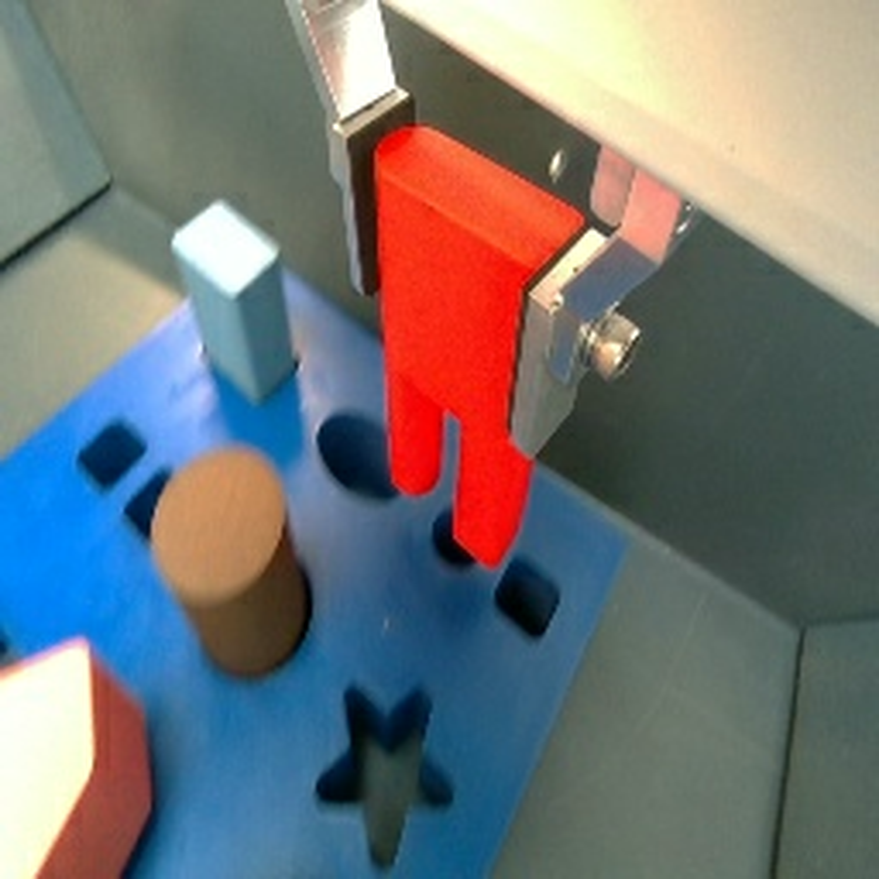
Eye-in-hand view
- width of the pale blue-grey cuboid seen at column 235, row 293: 4 cm
